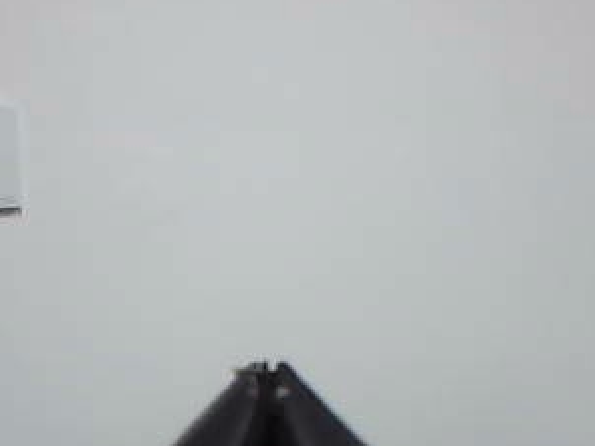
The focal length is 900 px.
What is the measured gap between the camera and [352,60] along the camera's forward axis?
84.6cm

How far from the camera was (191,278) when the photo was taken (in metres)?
0.803

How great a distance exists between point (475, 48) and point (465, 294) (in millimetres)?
240

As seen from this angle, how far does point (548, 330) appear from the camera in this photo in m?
0.912

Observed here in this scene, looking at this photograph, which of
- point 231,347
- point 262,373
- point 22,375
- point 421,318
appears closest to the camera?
point 262,373

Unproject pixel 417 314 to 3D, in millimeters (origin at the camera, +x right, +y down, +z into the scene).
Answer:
(115, 88, 869)

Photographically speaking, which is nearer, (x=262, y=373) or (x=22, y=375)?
(x=262, y=373)

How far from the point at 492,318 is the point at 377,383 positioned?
0.442 ft

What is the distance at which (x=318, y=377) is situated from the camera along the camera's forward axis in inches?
33.02

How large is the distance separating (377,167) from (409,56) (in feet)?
0.365

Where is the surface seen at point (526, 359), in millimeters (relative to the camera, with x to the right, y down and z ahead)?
(227, 136, 905)

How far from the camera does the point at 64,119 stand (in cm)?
77.0

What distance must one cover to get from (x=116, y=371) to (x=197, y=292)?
3.88 inches

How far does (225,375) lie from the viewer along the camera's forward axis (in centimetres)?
81.2

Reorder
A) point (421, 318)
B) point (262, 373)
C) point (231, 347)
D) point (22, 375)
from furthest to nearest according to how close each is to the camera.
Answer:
point (421, 318), point (231, 347), point (22, 375), point (262, 373)

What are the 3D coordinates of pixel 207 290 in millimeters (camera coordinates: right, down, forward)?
(-81, 61, 807)

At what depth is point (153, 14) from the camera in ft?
2.595

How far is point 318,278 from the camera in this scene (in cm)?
83.9

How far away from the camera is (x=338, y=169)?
2.768 ft

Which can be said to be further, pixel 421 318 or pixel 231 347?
pixel 421 318

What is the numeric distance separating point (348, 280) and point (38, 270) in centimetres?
28.2

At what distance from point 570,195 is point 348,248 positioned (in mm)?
242

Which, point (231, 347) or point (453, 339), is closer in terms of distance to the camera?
point (231, 347)
